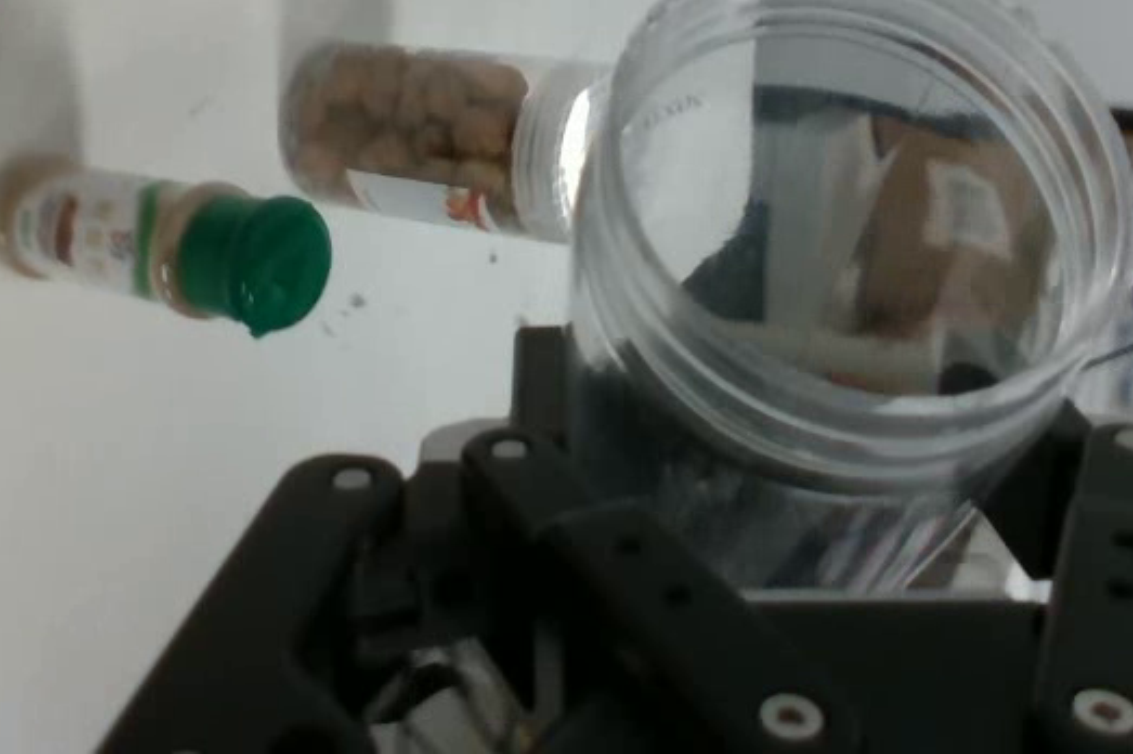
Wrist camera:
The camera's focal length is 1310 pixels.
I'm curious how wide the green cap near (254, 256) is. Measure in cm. 4 centimetres.
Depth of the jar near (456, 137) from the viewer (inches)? 17 inches.
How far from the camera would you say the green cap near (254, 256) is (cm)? 33 centimetres.
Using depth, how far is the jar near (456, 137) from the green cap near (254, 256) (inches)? 5 inches.
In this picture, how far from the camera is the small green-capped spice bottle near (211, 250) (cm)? 34 centimetres.
